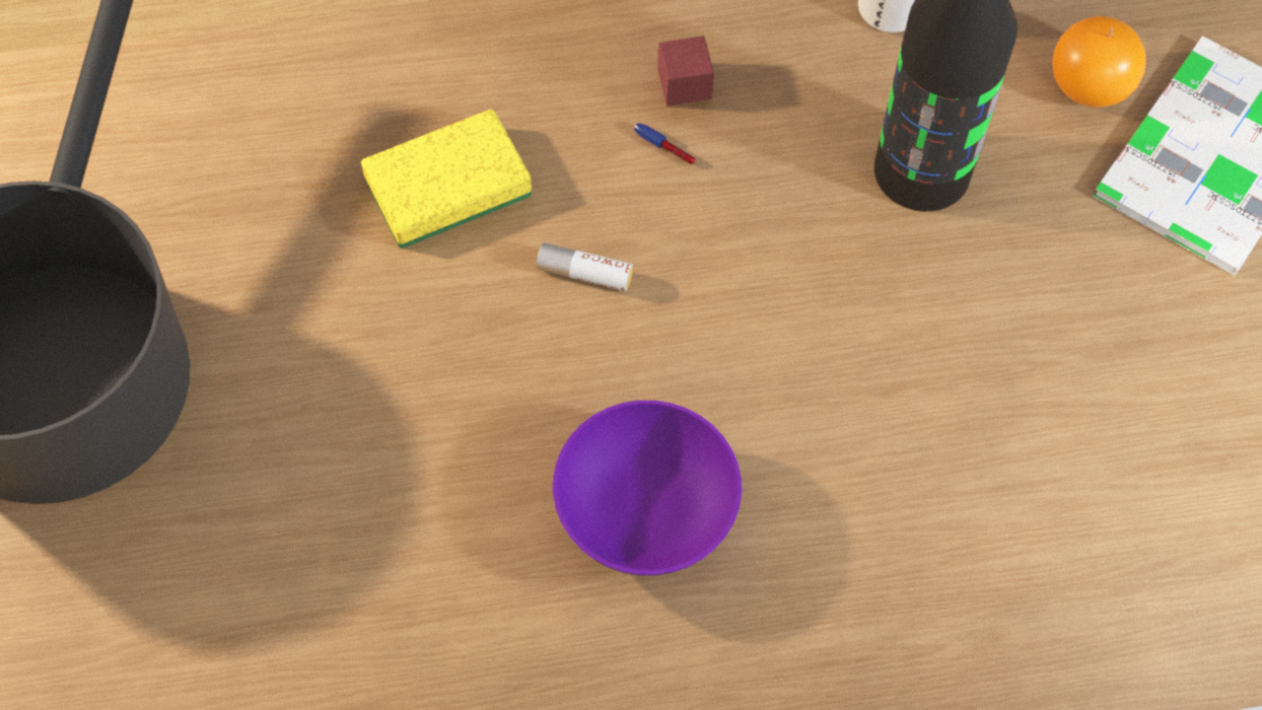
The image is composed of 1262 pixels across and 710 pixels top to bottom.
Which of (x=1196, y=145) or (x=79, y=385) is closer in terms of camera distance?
(x=79, y=385)

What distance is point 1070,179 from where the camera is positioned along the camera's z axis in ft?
4.792

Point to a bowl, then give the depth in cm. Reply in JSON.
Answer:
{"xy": [647, 487], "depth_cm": 133.3}

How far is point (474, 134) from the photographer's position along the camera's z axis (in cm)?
144.1

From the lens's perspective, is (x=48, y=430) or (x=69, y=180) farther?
(x=69, y=180)

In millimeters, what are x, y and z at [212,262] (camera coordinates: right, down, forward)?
(-317, -70, 1417)

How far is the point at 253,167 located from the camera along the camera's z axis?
145.6 centimetres

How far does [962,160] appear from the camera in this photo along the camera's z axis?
138.9 cm

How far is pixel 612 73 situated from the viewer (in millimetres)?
1501

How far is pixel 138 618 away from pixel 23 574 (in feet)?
0.294

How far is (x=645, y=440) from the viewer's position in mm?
1341

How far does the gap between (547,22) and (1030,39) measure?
39.3 cm

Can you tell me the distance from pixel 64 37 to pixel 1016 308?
1.346 meters

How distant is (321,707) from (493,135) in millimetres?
456

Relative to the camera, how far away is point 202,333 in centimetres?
138.9

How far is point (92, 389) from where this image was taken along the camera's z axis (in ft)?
4.470

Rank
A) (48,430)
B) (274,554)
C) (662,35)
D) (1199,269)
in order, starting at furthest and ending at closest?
(662,35), (1199,269), (274,554), (48,430)

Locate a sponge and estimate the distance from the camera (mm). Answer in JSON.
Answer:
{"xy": [447, 178], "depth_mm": 1423}

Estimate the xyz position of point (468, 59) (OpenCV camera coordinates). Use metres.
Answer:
(-0.130, -0.237, 1.506)
